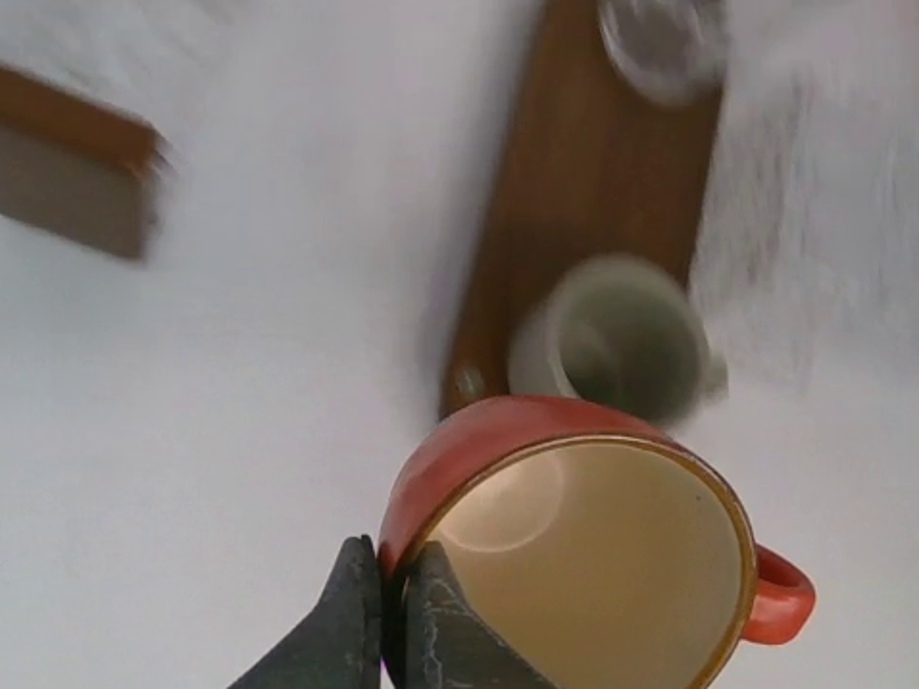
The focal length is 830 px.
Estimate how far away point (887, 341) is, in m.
0.440
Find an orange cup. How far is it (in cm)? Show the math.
Position in the image: (587, 524)
Opposite edges: (426, 439), (736, 644)
Span in the image = √((736 − 426)² + (644 − 439)²) = 372 px
Actual span ≈ 6.6 cm
Depth = focal length × actual span / span in the image = 830 × 6.6 / 372 = 14.7 cm
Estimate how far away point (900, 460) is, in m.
0.431
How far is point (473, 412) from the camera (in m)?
0.149
